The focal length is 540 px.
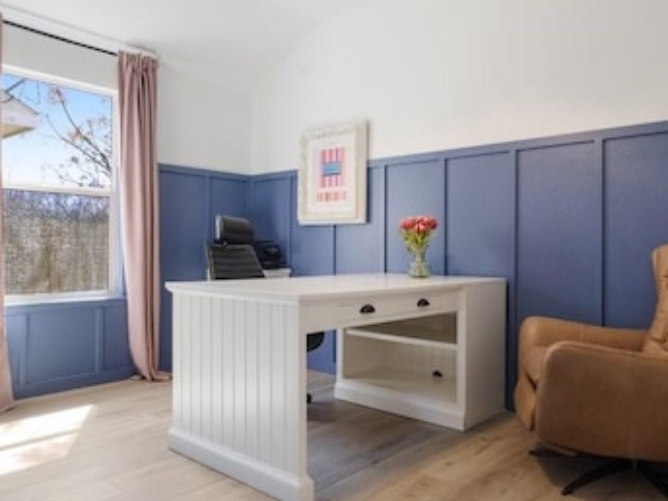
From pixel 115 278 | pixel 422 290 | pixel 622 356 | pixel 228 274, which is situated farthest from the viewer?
pixel 115 278

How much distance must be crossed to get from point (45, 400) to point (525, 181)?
335cm

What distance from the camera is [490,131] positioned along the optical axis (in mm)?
3469

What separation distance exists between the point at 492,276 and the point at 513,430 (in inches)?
37.1

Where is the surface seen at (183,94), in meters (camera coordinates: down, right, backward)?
(-1.30, -1.25, -4.42)

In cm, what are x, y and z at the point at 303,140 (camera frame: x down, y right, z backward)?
(-91, -25, -444)

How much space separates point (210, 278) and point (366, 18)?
7.70ft

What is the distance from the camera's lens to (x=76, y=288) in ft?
12.7

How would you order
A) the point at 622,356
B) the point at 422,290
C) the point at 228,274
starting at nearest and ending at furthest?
the point at 622,356
the point at 422,290
the point at 228,274

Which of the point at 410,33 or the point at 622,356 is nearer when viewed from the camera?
the point at 622,356

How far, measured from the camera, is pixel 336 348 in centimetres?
398

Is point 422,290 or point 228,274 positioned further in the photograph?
point 228,274

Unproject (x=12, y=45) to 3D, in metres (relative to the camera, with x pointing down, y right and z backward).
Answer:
(-1.33, -2.09, -3.43)

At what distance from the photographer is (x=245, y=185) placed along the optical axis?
16.3 feet

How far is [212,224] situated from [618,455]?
11.4 ft

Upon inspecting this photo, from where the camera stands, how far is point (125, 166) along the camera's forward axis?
3945 millimetres

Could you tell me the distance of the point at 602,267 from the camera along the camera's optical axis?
3.05m

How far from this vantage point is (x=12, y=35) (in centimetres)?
343

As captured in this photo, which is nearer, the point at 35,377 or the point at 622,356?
the point at 622,356

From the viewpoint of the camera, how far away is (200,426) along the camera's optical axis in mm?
2527

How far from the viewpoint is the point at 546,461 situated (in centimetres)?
256

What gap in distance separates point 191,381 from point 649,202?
2.53 m

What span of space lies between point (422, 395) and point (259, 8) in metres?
3.06
